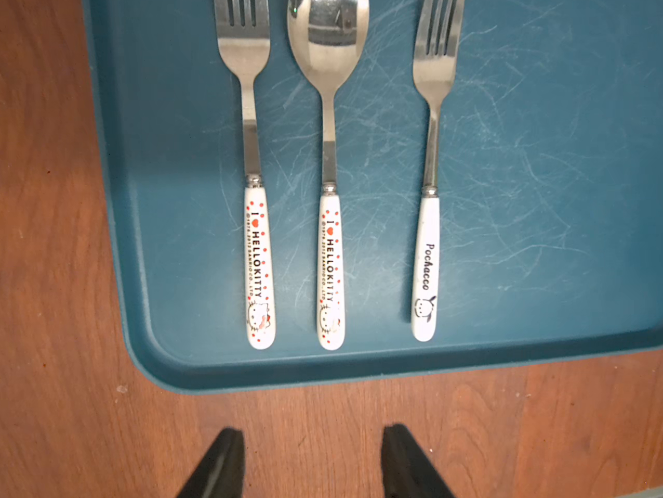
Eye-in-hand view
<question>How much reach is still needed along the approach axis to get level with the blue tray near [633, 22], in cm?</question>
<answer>Around 15.6 centimeters to go.</answer>
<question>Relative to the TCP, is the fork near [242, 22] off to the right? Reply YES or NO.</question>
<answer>NO</answer>
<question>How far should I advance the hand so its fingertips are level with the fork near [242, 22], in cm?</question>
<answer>Approximately 11.3 centimeters.</answer>
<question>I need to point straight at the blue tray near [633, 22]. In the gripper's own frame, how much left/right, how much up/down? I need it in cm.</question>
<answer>It's 17.2 centimeters to the right and 9.7 centimeters up in the gripper's frame.</answer>
